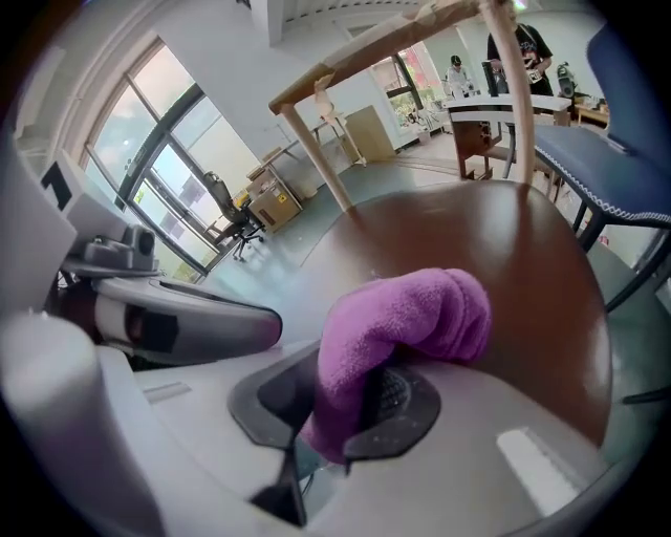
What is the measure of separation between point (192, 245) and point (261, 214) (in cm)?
220.6

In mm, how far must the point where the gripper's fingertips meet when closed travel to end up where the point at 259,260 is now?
1761

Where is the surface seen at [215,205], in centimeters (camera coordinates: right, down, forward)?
(-223.8, -111.8, 235.0)

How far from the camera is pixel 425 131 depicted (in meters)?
2.007

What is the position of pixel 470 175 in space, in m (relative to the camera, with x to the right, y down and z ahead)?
(1.019, -0.704, 0.915)

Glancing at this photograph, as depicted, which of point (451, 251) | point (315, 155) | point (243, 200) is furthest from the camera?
point (243, 200)

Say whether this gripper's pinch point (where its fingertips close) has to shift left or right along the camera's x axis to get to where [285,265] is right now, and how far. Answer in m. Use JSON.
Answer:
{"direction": "left", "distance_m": 0.422}

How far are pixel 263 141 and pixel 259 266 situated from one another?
189.3 cm

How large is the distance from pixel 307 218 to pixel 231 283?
1217 mm

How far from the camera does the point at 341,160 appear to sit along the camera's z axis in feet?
7.026

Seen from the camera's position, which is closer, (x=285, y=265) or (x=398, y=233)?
(x=398, y=233)

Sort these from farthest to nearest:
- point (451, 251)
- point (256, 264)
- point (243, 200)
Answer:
1. point (243, 200)
2. point (256, 264)
3. point (451, 251)

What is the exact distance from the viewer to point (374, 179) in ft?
4.703

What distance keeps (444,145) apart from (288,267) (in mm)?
2751

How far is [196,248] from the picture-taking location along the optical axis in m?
2.619

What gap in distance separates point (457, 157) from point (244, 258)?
2433 millimetres

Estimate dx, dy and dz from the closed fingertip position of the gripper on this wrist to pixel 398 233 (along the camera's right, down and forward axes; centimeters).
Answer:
(8.6, -9.7, 9.2)

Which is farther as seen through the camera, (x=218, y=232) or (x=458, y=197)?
(x=218, y=232)

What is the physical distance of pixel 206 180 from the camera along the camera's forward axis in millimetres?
1439

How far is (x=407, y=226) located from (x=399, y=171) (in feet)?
4.749

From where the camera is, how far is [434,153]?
1.684 m

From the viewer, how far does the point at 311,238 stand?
131.7cm

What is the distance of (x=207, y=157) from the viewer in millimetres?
1854

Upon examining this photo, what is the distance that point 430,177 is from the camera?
975 millimetres

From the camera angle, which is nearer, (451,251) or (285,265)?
(451,251)

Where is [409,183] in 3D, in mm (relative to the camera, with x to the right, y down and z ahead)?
(543, -641, 1074)
